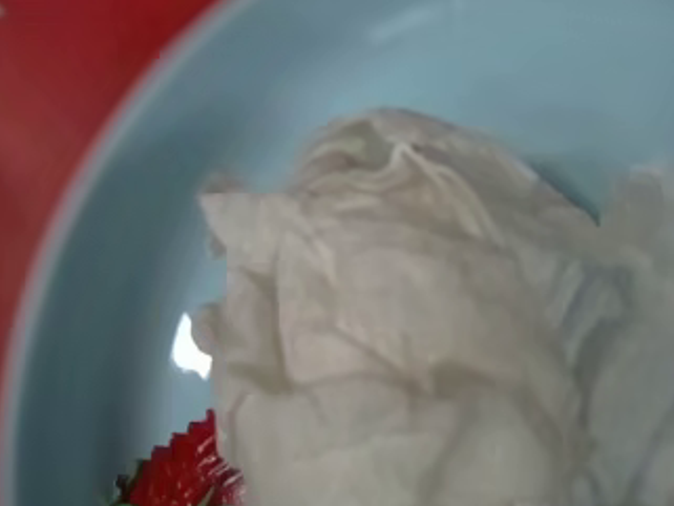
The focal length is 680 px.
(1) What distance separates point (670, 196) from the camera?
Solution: Looks like 110 mm.
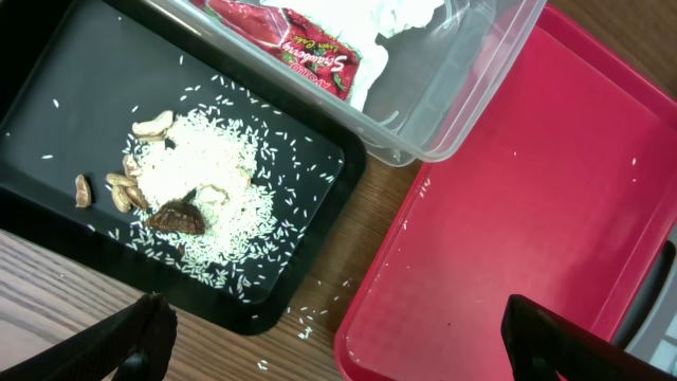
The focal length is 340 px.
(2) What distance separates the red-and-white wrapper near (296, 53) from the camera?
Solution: Looks like 275 mm.
